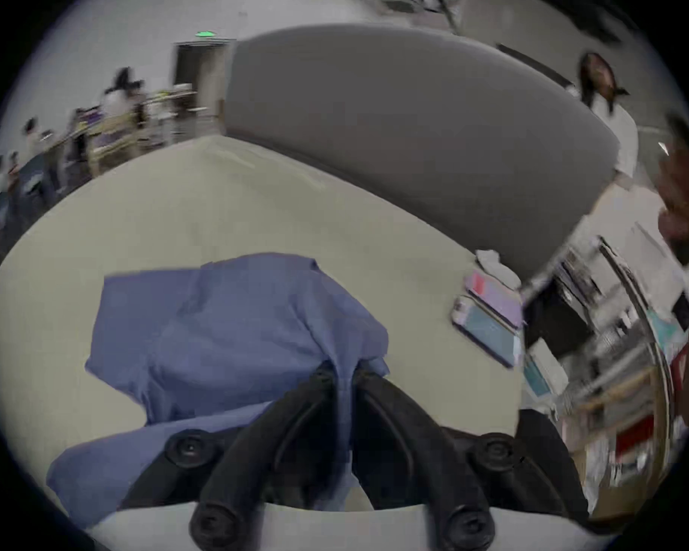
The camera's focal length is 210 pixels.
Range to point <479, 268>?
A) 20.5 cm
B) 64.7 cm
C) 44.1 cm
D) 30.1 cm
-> C)
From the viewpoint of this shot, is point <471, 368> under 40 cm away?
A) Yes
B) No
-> A)
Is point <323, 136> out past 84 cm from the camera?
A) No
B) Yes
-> A)
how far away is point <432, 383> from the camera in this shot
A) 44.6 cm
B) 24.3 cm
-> B)
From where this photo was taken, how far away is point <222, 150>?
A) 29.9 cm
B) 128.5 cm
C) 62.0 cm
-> C)
